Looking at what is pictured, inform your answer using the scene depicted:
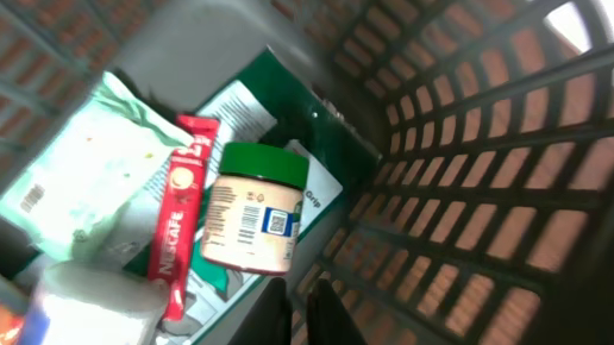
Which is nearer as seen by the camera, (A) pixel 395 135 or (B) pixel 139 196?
(B) pixel 139 196

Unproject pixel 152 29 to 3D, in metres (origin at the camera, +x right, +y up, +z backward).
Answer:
(-0.128, 0.119, -0.312)

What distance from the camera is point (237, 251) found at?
25.0cm

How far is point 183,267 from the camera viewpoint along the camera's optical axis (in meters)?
0.293

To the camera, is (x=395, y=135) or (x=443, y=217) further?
(x=395, y=135)

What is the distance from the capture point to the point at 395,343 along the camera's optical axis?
0.187m

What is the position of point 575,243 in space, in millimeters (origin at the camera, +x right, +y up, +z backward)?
(97, -26, -143)

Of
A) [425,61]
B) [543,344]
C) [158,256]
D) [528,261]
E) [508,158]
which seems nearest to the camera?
[543,344]

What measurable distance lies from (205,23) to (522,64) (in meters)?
0.247

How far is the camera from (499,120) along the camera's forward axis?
228mm

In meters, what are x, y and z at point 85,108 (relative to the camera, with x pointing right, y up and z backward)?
(-0.167, 0.048, -0.283)

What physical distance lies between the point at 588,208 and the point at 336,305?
0.402ft

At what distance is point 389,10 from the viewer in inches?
9.97

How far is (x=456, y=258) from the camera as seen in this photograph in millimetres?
189

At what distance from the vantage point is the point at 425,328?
176 millimetres

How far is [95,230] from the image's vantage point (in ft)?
0.906

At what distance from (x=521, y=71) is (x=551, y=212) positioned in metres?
0.091

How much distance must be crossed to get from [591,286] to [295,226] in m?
0.176

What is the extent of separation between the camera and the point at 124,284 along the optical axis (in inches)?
10.24

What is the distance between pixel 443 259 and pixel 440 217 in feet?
0.104

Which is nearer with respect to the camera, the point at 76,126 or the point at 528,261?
the point at 528,261

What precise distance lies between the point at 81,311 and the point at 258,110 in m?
0.194

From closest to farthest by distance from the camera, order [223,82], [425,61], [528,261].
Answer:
[528,261] < [425,61] < [223,82]
